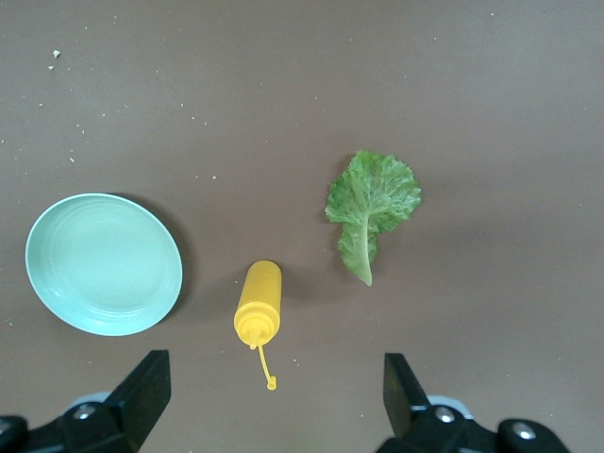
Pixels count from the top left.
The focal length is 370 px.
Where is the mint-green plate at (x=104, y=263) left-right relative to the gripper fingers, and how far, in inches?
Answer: 10.1 to the left
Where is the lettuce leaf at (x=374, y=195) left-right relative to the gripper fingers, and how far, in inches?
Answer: 4.1 to the right
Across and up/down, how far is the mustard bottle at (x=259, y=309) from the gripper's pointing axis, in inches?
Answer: 1.3 to the left, 1.8 down
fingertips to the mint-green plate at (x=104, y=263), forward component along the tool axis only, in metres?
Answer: 0.329
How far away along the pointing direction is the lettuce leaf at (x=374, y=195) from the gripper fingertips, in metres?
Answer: 0.314
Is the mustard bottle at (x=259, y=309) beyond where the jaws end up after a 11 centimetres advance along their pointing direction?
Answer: Yes
